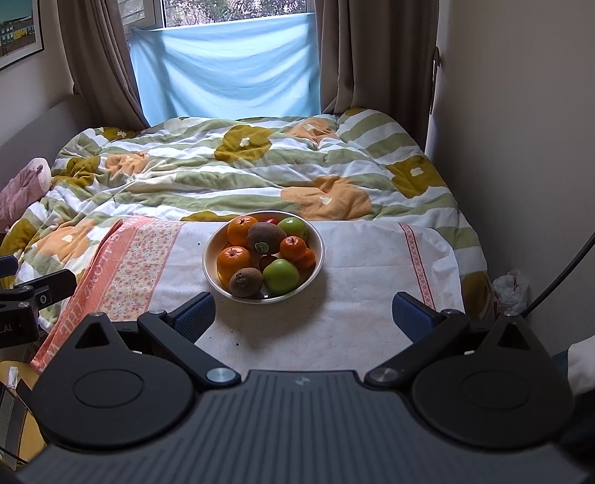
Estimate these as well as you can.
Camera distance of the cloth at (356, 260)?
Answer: about 47.0 centimeters
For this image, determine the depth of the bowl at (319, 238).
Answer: about 46.2 centimeters
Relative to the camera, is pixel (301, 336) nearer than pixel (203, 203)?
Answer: yes
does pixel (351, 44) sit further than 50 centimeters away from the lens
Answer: yes
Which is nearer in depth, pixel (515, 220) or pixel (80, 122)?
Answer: pixel (515, 220)
